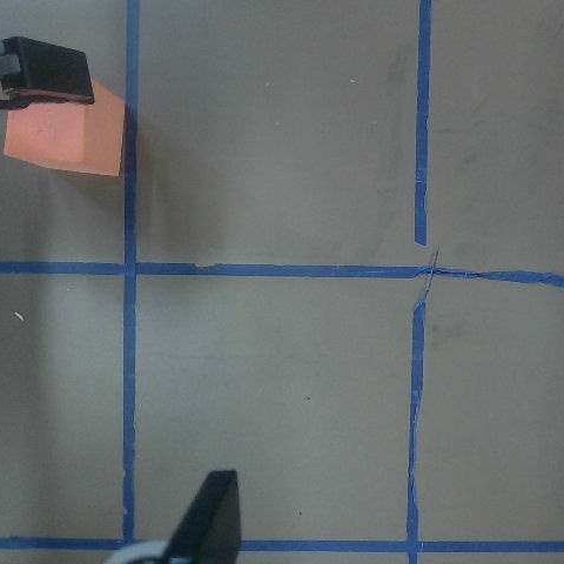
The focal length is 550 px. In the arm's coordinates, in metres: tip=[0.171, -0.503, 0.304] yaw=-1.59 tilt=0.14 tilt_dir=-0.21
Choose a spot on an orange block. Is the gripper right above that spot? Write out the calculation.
Orange block: at (78, 138)
Going straight down, the gripper lands at: (367, 358)
Error right in the image ≈ -0.209 m
Error up in the image ≈ 0.173 m
Image right, in the arm's axes = (cos(yaw), sin(yaw)) = (cos(-1.59), sin(-1.59)) = (-0.019, -1.000)
Image up, in the arm's axes = (-sin(yaw), cos(yaw)) = (1.000, -0.019)
Move = error right * image right + error up * image up = -0.209 * (-0.019, -1.000) + 0.173 * (1.000, -0.019) = (0.177, 0.206) m
Target = tip + move = (0.171, -0.503) + (0.177, 0.206) = (0.348, -0.297) m
Distance to move = sqrt(0.177^2 + 0.206^2) = 0.272 m
Lined up (within 0.02 m)? 0.272 >= 0.02, so no
